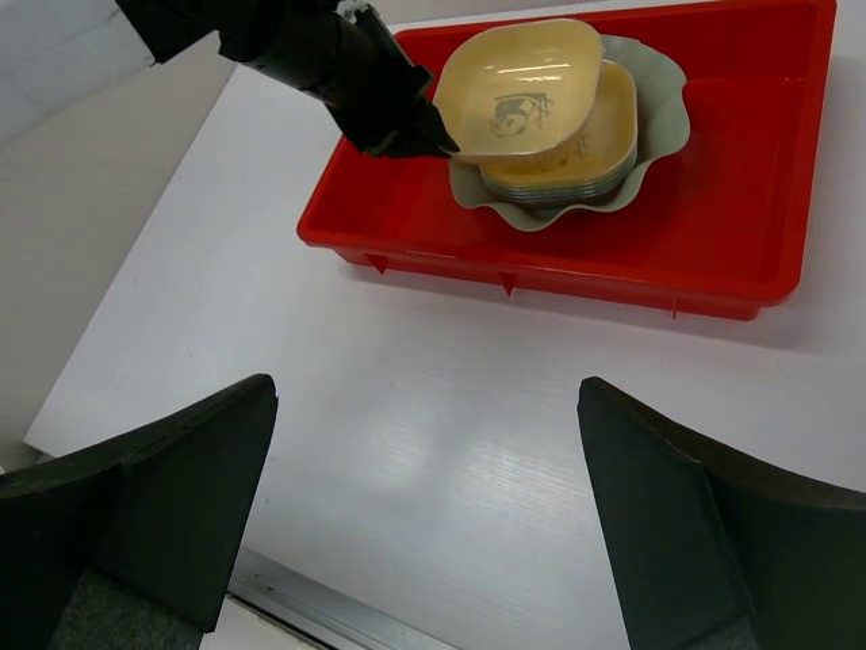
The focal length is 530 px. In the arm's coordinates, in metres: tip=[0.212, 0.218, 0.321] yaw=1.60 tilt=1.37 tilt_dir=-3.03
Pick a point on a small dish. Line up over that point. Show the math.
Small dish: pixel (516, 94)
Spot straight below the gripper: (596, 520)
Offset right in the picture: about -0.012 m
Offset up in the picture: about 0.356 m
Picture right, in the arm's axes = (cos(yaw), sin(yaw)) = (cos(1.60), sin(1.60)) = (-0.029, 1.000)
Picture up, in the arm's axes = (-sin(yaw), cos(yaw)) = (-1.000, -0.029)
Move = offset right * picture right + offset up * picture up = -0.012 * (-0.029, 1.000) + 0.356 * (-1.000, -0.029) = (-0.356, -0.022) m
Target = tip + move = (0.212, 0.218) + (-0.356, -0.022) = (-0.144, 0.196) m
Distance to move = sqrt((-0.356)^2 + (-0.022)^2) = 0.357 m
Lined up to begin with (within 0.02 m)? 0.357 >= 0.02, so no
